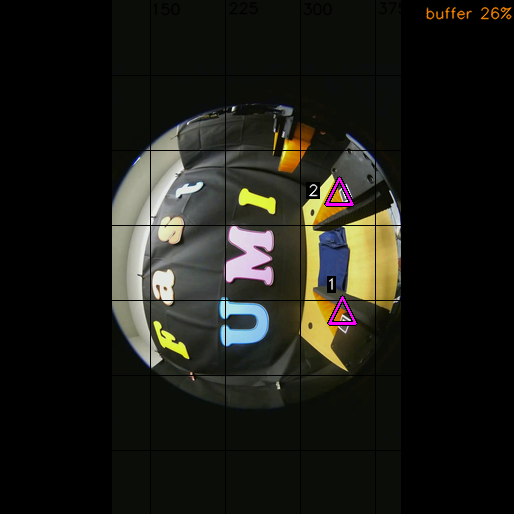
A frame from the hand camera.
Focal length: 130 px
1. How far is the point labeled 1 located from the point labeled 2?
approx. 83 millimeters
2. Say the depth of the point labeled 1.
approx. 68 millimeters
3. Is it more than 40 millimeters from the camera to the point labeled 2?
yes
